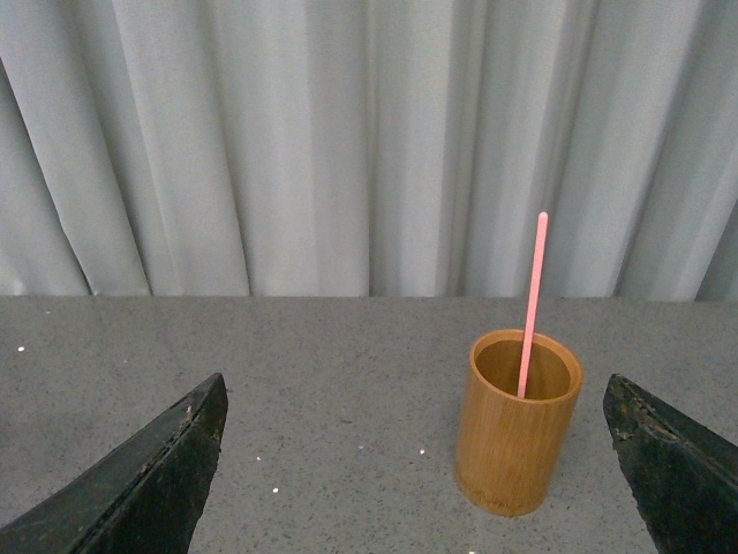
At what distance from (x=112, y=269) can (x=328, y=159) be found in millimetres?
341

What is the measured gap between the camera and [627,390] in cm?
9.3

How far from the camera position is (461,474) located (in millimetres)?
386

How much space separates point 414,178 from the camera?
57.9cm

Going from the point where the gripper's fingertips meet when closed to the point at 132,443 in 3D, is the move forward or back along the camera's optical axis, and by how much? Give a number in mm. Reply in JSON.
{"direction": "back", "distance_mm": 25}

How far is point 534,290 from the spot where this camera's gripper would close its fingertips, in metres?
0.289

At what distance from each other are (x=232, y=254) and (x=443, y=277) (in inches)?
11.61

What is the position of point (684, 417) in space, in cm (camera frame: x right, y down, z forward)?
(5.8, 2.5, 8.4)

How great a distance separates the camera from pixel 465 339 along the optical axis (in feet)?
1.867

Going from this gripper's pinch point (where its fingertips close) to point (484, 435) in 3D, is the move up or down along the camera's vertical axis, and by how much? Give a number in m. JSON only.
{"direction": "down", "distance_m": 0.091}

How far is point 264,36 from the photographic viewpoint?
49.3 cm

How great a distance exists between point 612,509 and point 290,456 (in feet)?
0.914

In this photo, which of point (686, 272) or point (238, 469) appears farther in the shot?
point (686, 272)

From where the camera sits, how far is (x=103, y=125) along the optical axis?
556 millimetres

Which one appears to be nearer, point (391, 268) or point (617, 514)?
point (617, 514)

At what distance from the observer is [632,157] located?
557mm

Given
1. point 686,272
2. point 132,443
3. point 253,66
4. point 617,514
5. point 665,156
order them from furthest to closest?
1. point 686,272
2. point 665,156
3. point 253,66
4. point 617,514
5. point 132,443

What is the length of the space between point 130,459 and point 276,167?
1.740 feet

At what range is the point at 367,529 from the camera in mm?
362

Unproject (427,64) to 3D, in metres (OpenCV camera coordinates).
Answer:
(0.064, -0.242, 0.506)

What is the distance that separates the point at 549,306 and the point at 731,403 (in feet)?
0.736

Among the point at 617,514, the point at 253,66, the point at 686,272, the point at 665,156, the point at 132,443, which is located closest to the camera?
the point at 132,443

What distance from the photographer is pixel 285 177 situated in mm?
570

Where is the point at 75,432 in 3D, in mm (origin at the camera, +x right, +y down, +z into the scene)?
(-289, 147, 447)

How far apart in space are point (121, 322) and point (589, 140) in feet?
2.145

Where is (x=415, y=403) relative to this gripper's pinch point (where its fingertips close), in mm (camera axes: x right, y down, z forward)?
(40, 103, 375)

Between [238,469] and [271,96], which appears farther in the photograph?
[271,96]
